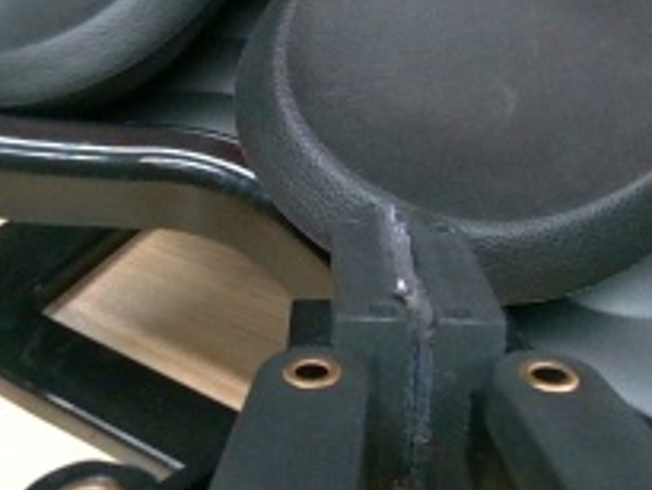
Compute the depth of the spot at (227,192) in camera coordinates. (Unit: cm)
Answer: 14.5cm
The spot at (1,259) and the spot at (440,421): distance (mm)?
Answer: 228mm
